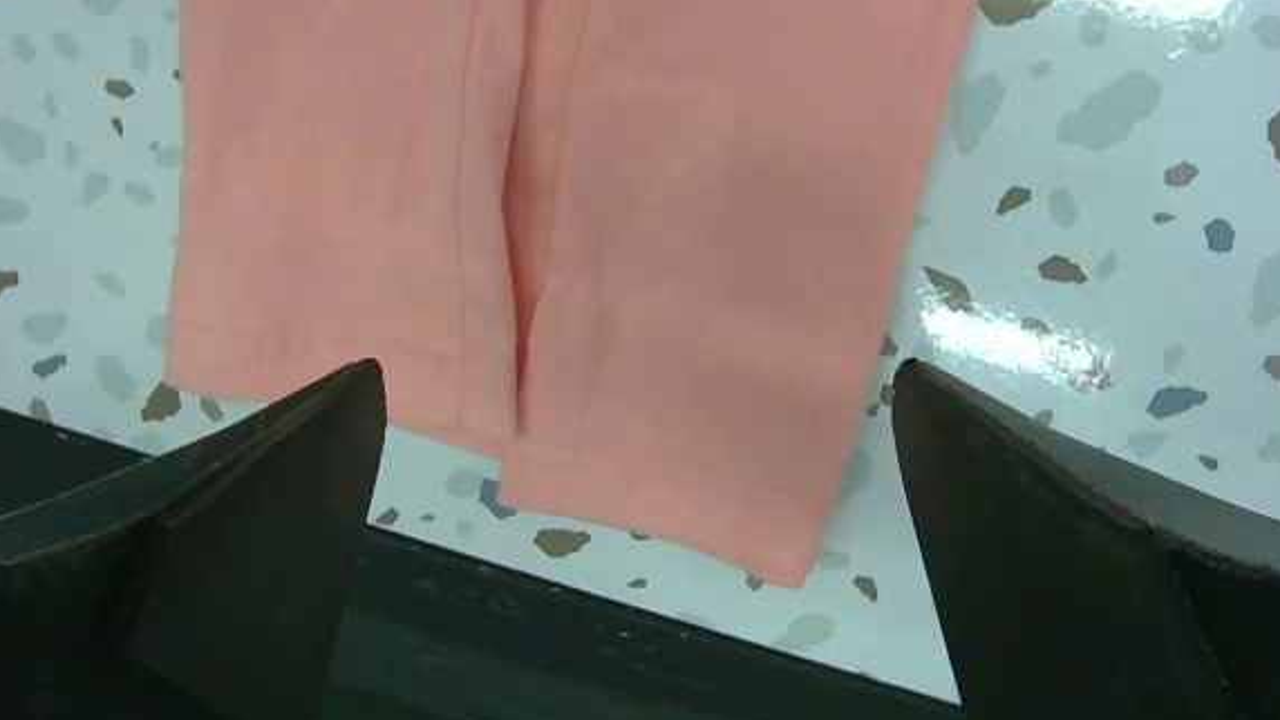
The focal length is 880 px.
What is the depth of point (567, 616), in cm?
30.2
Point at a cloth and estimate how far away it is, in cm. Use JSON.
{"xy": [578, 25], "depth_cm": 25.8}
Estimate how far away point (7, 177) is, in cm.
30.2
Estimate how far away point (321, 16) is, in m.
0.27
